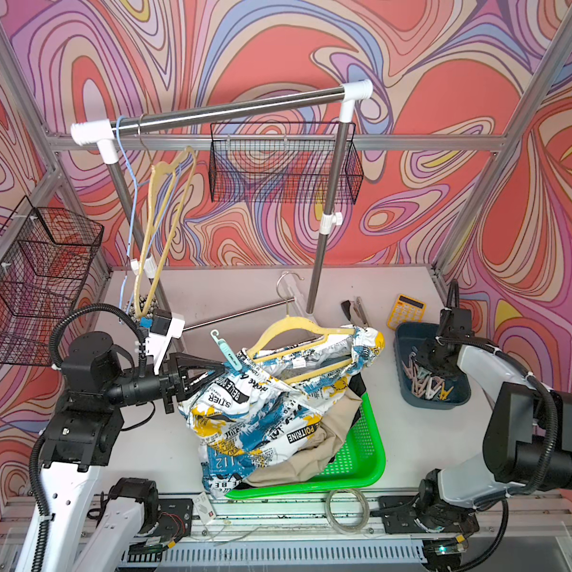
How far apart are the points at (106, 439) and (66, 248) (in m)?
0.74
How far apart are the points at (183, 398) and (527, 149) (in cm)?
99.3
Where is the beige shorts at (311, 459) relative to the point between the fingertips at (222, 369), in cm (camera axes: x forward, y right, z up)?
14.7, 16.9, -21.3
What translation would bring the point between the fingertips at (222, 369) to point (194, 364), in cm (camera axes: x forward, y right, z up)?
-3.0, -4.1, 1.3
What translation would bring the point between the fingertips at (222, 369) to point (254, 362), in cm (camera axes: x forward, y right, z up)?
2.2, 5.3, 0.8
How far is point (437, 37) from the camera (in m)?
0.77
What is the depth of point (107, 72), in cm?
80.4
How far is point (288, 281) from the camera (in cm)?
113.8
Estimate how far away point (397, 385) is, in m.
0.94
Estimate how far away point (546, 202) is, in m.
0.80
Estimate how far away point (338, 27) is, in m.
0.76
